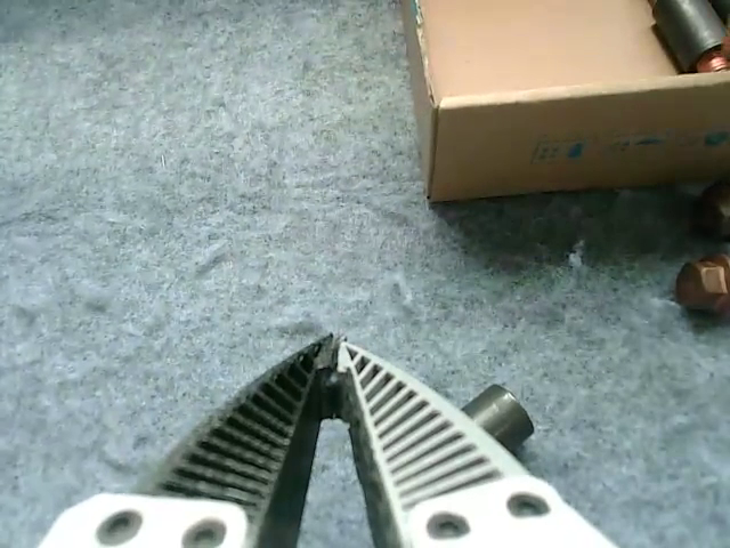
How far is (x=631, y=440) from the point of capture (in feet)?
0.51

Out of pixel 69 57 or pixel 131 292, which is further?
pixel 69 57

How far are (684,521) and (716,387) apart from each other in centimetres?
4.1

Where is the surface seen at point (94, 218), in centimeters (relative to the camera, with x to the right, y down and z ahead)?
(-10.6, -2.2, 20.3)

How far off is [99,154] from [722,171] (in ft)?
0.78

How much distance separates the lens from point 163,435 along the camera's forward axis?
0.17 m

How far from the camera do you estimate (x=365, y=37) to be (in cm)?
22.9

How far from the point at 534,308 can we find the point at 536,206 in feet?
0.13

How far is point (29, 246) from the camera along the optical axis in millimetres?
201

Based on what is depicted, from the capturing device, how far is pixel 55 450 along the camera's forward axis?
16.8 centimetres

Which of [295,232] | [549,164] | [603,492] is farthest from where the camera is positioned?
[295,232]

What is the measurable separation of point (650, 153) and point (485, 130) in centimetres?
5.9

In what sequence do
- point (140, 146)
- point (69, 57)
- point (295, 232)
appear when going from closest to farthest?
point (295, 232) < point (140, 146) < point (69, 57)

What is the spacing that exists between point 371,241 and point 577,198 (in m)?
0.08

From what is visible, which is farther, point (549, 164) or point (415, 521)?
point (549, 164)

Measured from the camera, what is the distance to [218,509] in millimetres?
74

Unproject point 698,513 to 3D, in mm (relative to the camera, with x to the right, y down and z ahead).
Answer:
(94, 68, 145)

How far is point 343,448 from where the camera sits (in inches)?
6.31

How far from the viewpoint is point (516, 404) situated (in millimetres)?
146

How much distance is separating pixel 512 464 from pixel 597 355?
9.2 cm

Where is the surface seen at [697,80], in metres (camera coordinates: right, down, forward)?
(0.090, -0.053, 0.140)

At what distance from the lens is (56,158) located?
217mm
